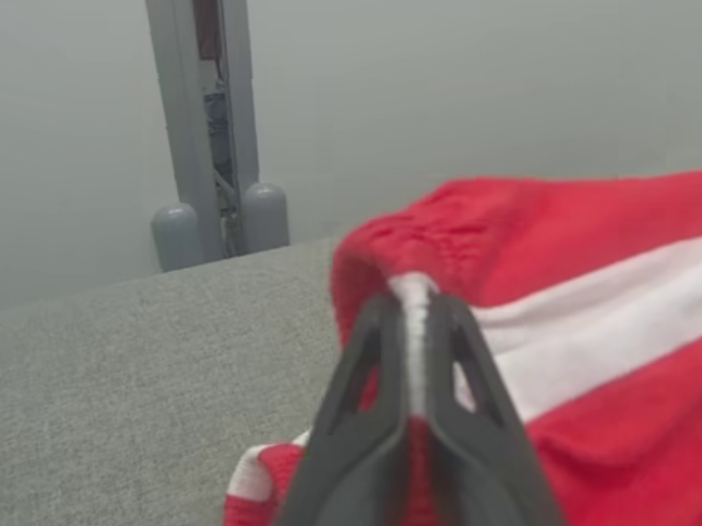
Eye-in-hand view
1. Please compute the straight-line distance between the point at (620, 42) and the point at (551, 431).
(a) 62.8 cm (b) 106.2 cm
(a)
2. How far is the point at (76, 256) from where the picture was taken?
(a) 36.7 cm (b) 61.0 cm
(b)
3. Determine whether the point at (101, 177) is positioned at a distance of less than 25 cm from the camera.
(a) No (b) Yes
(a)
